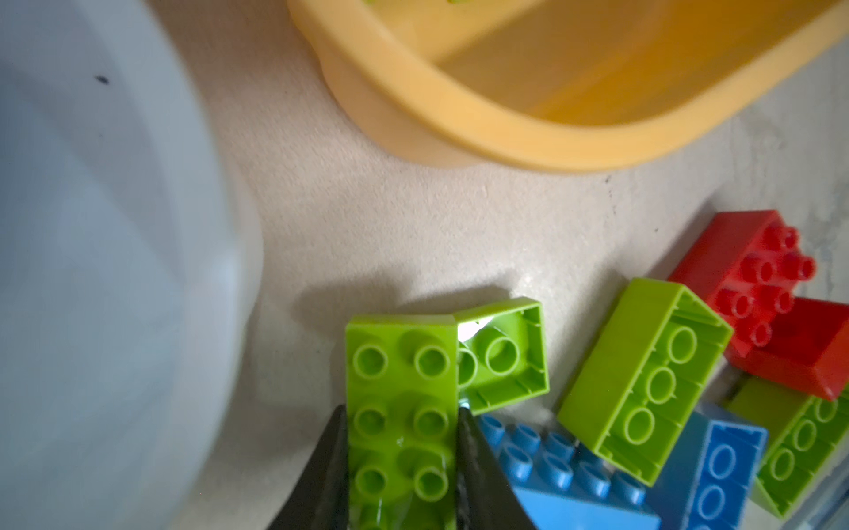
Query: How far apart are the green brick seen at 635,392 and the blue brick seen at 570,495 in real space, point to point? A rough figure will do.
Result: Straight-line distance, the green brick seen at 635,392 to the blue brick seen at 570,495: 4 centimetres.
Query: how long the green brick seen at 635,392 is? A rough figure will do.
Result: Lengthwise, the green brick seen at 635,392 comes in at around 6 centimetres.
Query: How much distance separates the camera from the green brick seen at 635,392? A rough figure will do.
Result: In this image, the depth of the green brick seen at 635,392 is roughly 11 centimetres.
